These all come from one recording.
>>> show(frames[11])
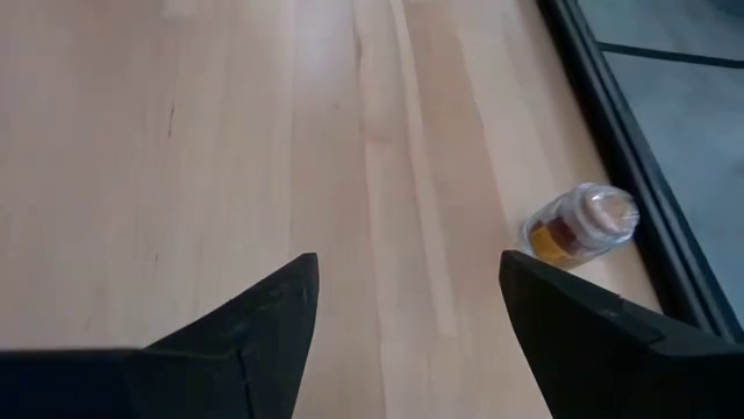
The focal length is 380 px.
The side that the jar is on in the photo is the right.
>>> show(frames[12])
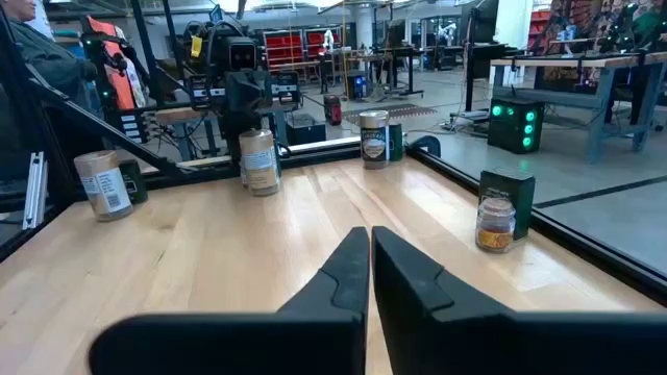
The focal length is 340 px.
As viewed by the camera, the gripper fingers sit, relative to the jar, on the left.
